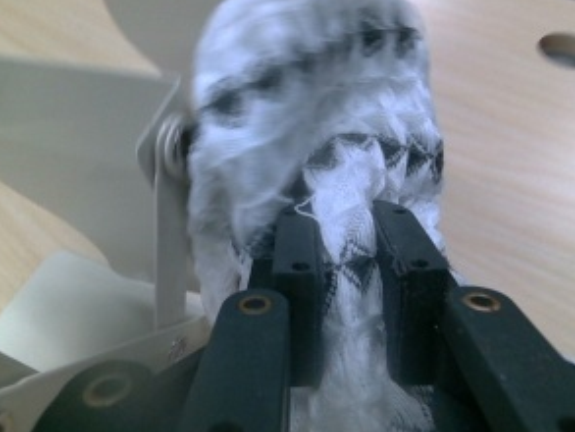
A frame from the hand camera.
**Determine whether the surface at (393, 124) is located at a distance greater than 6.8 cm from the camera. Write 1 for yes and 0 for no.**
1

**Is the cloth at pixel (320, 124) at a shallower depth than the surface at (40, 34)? Write 1 for yes and 0 for no.**
1

**Estimate depth: the surface at (418, 429). Answer in centimeters. Tell me briefly.**
From where the picture was taken, the surface at (418, 429) is about 8.5 cm away.

